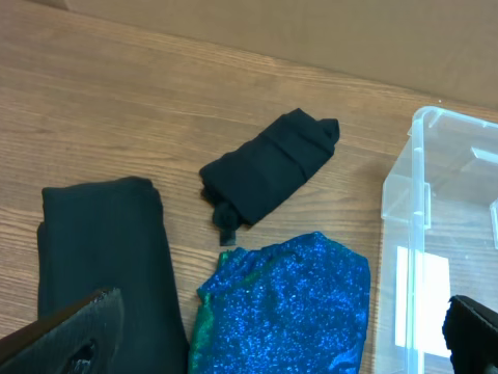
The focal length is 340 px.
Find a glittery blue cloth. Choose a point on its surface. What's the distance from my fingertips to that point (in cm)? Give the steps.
Where the fingertips would meet: pixel (279, 307), depth ≈ 9.5 cm
Glittery blue cloth: pixel (282, 318), depth ≈ 32.1 cm
Forward = object depth − fingertip depth = 32.1 − 9.5 = 22.6 cm
Right of the fingertips ≈ 0.1 cm
Down from the fingertips ≈ 9.1 cm
Total distance = √(forward² + right² + down²) = √(22.6² + 0.1² + 9.1²) = 24.4 cm
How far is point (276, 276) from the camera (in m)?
0.34
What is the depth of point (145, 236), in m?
0.36
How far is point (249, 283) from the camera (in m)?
0.33
